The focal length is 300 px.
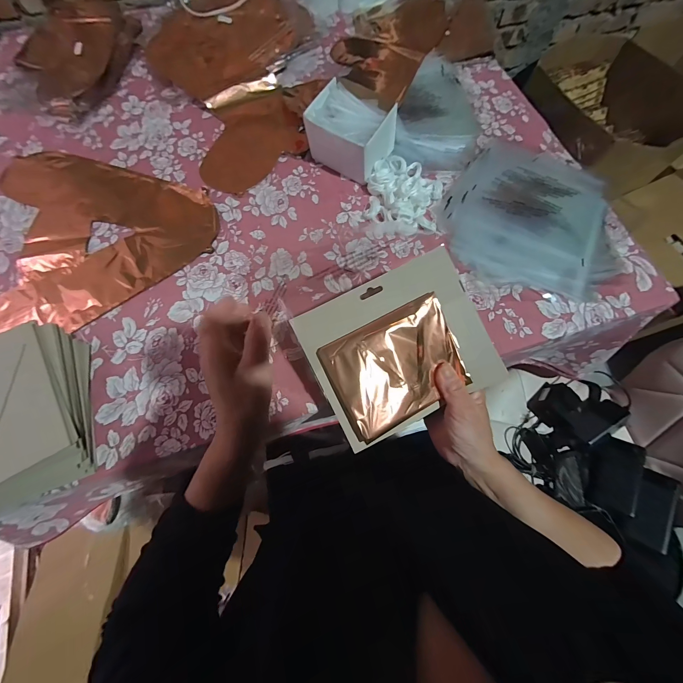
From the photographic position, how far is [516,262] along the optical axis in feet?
1.456

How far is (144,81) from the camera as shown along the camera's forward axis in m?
0.601

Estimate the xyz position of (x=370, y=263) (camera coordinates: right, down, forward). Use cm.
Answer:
(4.4, -11.9, 45.4)

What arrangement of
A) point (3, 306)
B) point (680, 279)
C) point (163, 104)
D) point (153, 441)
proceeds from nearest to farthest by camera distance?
point (153, 441) < point (3, 306) < point (163, 104) < point (680, 279)

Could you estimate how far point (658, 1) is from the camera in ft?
3.501

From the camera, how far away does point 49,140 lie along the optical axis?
54.1cm

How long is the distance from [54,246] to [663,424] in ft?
3.802

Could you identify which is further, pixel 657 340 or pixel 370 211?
pixel 657 340

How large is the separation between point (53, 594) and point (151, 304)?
0.794m

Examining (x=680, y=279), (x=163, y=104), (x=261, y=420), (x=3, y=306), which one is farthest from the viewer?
(x=680, y=279)

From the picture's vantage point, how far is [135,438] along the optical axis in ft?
1.201

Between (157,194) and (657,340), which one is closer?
(157,194)

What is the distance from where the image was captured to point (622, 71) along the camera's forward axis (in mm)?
1091

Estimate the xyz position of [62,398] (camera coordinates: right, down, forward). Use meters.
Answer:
(-0.316, 0.065, 0.339)

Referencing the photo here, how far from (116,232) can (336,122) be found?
388 mm

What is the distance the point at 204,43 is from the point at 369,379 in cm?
75.7

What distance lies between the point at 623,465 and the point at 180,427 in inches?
33.53

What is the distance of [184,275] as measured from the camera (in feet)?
1.465

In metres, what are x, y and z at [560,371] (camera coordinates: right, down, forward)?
(0.464, 0.063, 0.634)

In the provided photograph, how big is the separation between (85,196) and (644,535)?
3.892ft

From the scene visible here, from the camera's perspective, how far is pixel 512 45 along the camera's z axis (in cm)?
105.9

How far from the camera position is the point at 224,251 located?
460 mm
